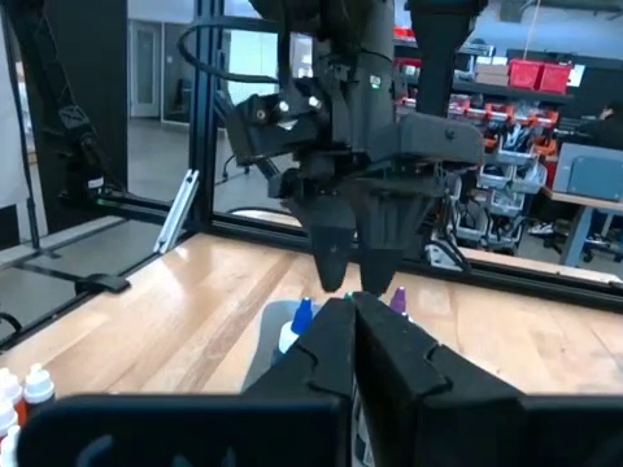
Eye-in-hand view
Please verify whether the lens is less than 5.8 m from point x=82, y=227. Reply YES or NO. YES.
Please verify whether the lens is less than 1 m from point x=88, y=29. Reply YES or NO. NO.
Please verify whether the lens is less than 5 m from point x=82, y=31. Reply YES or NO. YES.
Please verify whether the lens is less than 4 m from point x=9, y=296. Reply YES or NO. YES.
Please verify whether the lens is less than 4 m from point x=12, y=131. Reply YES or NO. YES.
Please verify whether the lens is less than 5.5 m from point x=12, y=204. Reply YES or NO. YES.
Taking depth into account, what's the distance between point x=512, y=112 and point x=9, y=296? 2.55 m.
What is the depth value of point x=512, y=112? 1.99 m.
